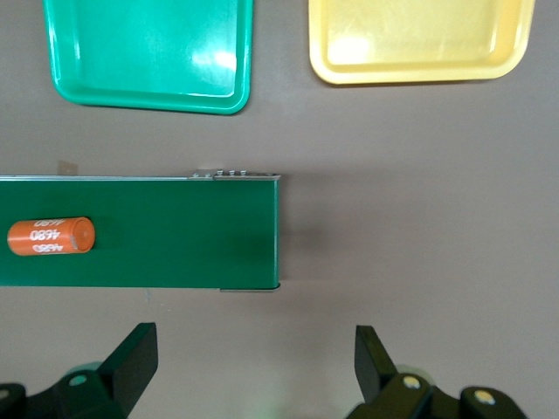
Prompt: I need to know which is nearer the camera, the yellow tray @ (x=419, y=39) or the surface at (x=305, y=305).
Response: yellow tray @ (x=419, y=39)

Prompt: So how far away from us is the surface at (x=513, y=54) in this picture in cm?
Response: 41.4

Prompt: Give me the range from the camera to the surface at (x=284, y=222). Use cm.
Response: 50.4

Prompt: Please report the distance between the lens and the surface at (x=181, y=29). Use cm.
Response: 43.4

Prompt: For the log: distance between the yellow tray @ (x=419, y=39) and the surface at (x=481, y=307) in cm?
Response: 41.7

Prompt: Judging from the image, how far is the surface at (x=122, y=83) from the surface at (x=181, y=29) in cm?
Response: 10.7

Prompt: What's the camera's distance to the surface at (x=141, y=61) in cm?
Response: 44.5

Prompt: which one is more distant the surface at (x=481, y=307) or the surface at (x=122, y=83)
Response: surface at (x=481, y=307)

